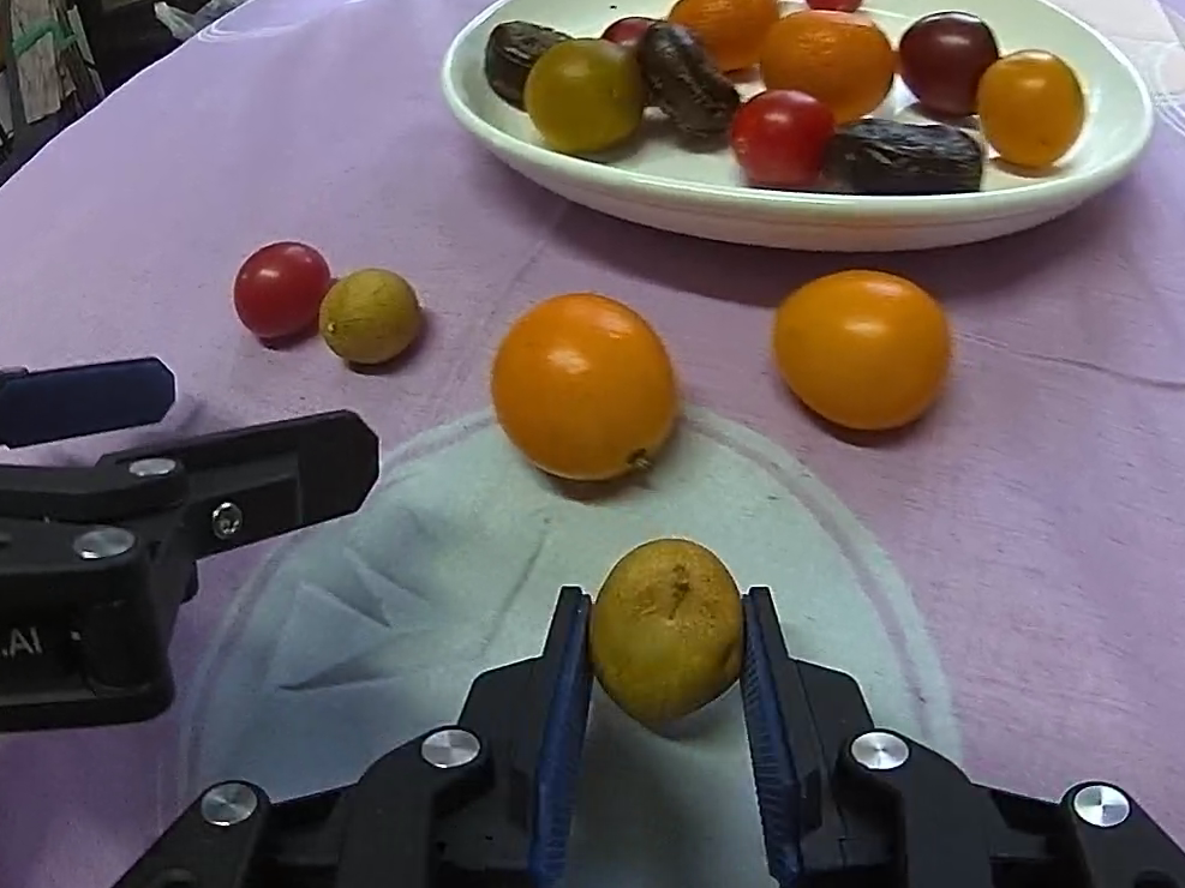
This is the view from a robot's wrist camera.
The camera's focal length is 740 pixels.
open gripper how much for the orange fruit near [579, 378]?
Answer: ~3.7 cm
